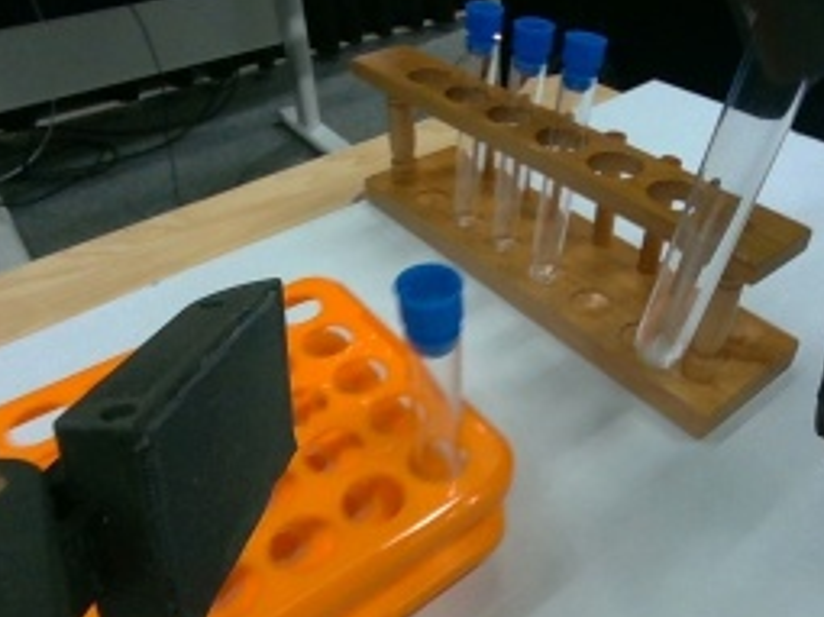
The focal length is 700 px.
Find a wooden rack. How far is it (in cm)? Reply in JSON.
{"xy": [583, 305], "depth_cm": 32.0}
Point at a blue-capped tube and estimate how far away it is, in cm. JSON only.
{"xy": [583, 46], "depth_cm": 26.9}
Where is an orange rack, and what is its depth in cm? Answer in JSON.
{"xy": [369, 537], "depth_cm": 18.9}
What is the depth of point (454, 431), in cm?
19.4
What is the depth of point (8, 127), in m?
1.804
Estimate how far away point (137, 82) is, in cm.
195.9
